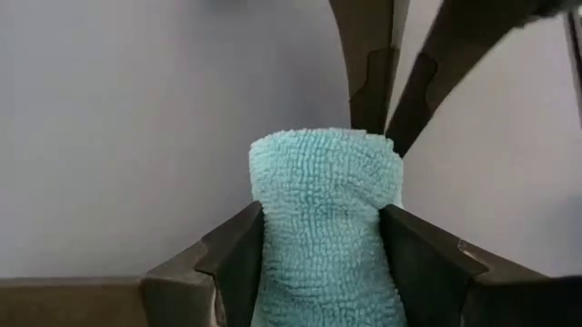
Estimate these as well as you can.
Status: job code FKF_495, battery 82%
(1) Which sits further from the lens, the rolled towel at column 325, row 218 or point column 505, row 268?
Solution: The rolled towel at column 325, row 218.
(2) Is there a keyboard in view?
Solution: No, there isn't.
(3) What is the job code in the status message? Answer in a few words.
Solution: FKF_495
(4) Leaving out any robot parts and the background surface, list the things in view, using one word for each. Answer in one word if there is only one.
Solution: Towel
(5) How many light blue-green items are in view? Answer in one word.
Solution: One
